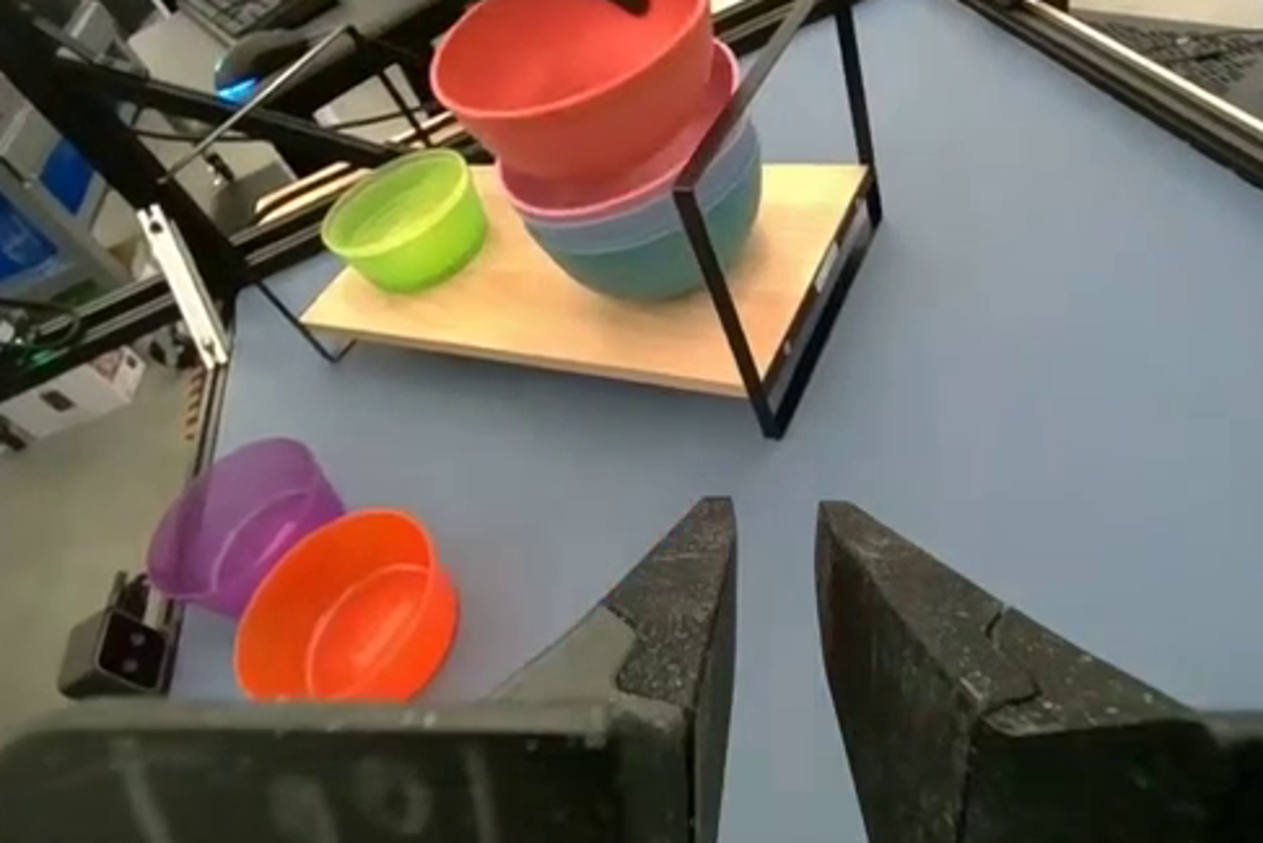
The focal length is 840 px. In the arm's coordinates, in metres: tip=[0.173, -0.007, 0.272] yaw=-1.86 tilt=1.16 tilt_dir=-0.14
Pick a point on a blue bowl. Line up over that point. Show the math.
Blue bowl: pixel (639, 255)
Spot straight below the gripper: below the image
Error right in the image ≈ -0.099 m
Error up in the image ≈ 0.302 m
Image right, in the arm's axes = (cos(yaw), sin(yaw)) = (cos(-1.86), sin(-1.86)) = (-0.285, -0.958)
Image up, in the arm's axes = (-sin(yaw), cos(yaw)) = (0.958, -0.285)
Move = error right · image right + error up · image up = -0.099 · (-0.285, -0.958) + 0.302 · (0.958, -0.285) = (0.318, 0.009) m
New position = tip + move = (0.173, -0.007) + (0.318, 0.009) = (0.491, 0.002) m
Distance to move = √(0.318² + 0.009²) = 0.318 m
Already lined up (within 0.02 m)? 0.318 ≥ 0.02, so no
